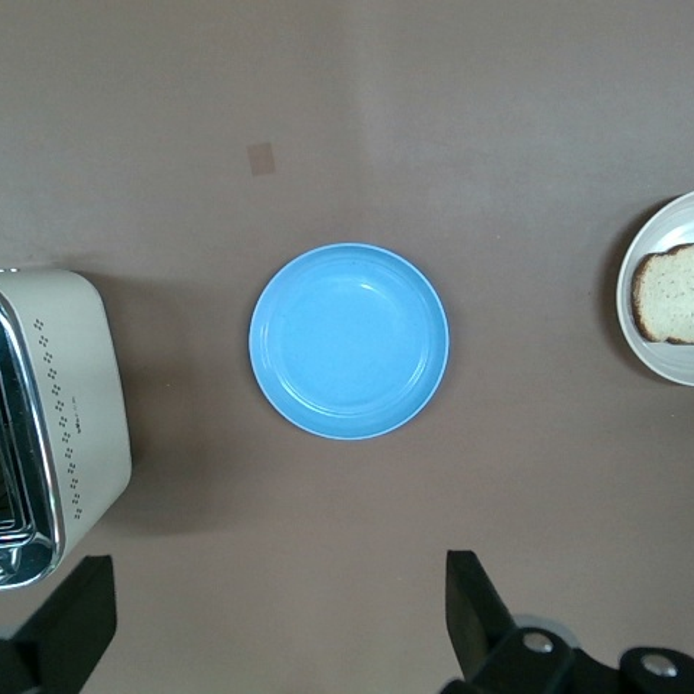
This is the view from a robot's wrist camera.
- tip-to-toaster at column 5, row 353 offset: 22 centimetres left / 4 centimetres up / 24 centimetres forward
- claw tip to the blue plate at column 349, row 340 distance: 42 centimetres
